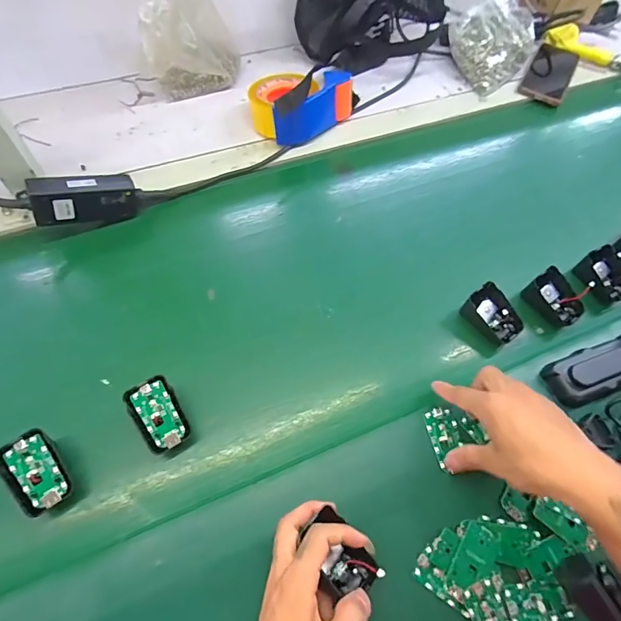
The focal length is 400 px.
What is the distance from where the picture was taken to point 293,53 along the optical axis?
75.9 cm

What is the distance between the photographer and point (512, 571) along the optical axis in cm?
36.7

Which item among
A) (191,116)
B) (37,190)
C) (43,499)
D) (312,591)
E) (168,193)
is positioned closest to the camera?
(312,591)

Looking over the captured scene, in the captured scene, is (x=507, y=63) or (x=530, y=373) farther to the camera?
(x=507, y=63)

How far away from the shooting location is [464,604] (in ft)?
1.151

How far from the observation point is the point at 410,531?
411mm

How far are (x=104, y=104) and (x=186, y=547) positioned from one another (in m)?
0.656

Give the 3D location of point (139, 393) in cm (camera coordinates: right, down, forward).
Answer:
(-16.7, 8.1, 39.6)

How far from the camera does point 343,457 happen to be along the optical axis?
414mm

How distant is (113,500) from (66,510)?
0.039m

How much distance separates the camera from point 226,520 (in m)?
0.376

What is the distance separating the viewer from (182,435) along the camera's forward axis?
39.6cm

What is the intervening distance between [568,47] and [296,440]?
0.903 metres

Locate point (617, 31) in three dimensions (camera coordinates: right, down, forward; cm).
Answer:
(63.8, -58.0, 83.9)

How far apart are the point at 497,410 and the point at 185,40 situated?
2.150 ft

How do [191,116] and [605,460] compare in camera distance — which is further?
[191,116]

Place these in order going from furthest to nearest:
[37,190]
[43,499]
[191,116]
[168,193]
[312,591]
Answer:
[191,116], [168,193], [37,190], [43,499], [312,591]

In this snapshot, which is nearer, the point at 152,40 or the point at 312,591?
the point at 312,591

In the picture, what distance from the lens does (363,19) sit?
0.756m

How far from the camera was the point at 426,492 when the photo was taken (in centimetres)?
40.0

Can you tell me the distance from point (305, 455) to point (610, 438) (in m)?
0.319

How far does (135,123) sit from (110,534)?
1.881 feet

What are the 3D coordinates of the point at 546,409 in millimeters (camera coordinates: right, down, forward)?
(201, 84, 344)
